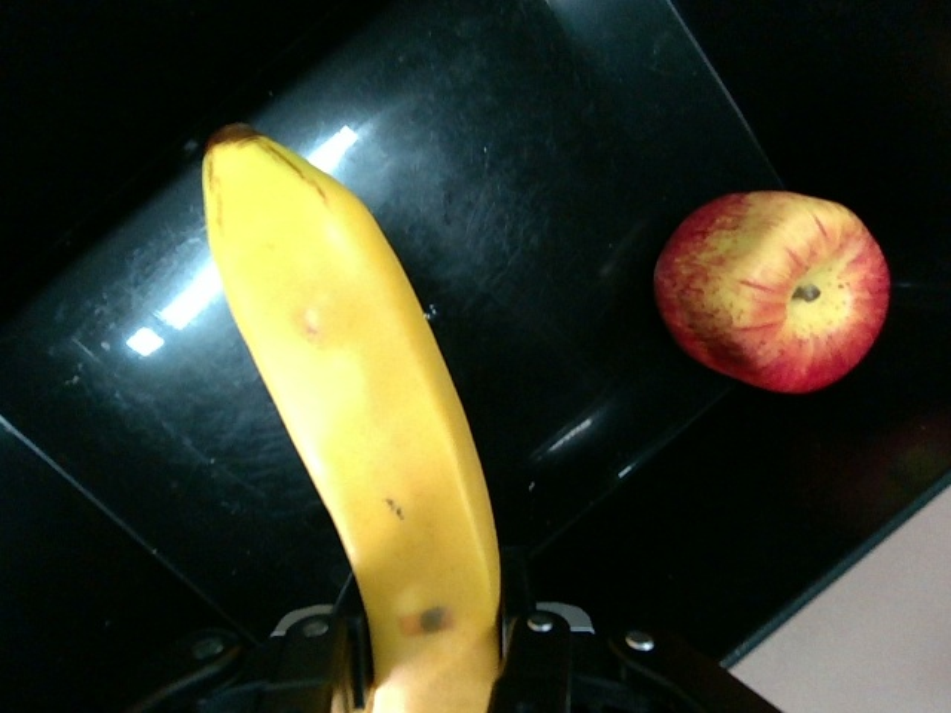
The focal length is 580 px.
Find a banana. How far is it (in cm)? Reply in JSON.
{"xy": [364, 431], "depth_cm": 11.3}
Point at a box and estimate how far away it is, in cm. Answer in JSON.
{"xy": [563, 195], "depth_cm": 23.1}
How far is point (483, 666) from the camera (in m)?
0.124
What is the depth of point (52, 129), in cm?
15.4
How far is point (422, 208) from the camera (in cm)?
22.3
